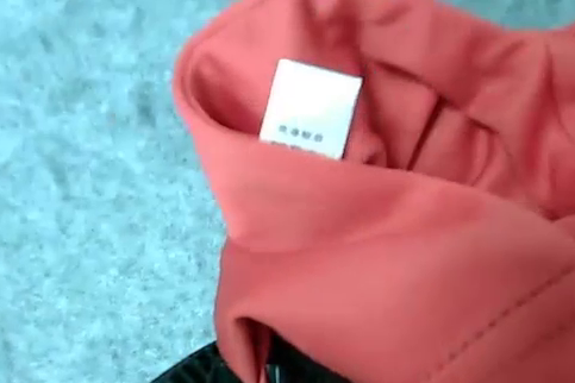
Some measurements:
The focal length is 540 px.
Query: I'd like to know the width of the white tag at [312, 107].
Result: Around 0.017 m
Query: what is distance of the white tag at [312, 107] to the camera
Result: Around 0.105 m
